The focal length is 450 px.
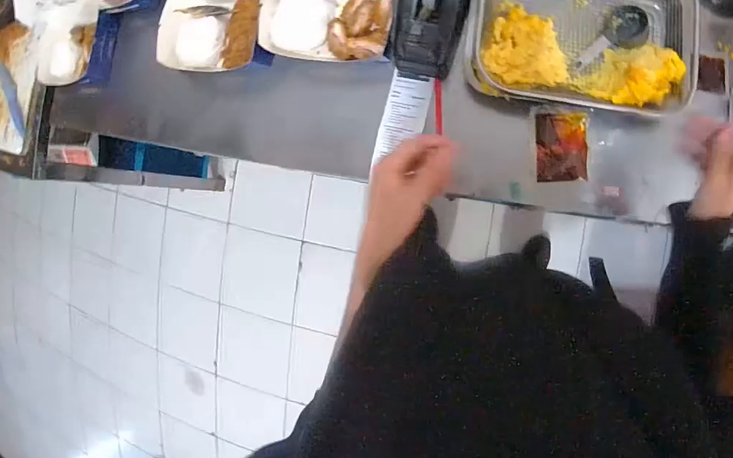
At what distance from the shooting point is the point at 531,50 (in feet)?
1.669

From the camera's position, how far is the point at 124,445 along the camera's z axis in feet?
6.202

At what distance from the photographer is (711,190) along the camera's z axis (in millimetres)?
311

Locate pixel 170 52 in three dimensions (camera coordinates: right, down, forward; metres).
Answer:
(-0.311, -0.253, 0.598)

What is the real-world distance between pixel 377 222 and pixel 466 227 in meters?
1.041

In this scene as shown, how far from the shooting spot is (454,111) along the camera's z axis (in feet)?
1.906

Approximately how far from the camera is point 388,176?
15.27 inches

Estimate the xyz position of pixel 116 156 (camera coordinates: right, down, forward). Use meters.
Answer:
(-0.702, -0.169, 1.089)

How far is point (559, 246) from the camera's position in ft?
4.385

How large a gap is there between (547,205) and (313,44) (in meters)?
0.385

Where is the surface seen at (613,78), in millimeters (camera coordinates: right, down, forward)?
(313, -187, 481)

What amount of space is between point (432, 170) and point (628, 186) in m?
0.318

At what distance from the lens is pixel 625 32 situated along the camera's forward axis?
18.78 inches

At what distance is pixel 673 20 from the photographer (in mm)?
448

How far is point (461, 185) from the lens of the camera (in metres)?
0.585

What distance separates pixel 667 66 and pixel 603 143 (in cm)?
13.6

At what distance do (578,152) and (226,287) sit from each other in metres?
1.430
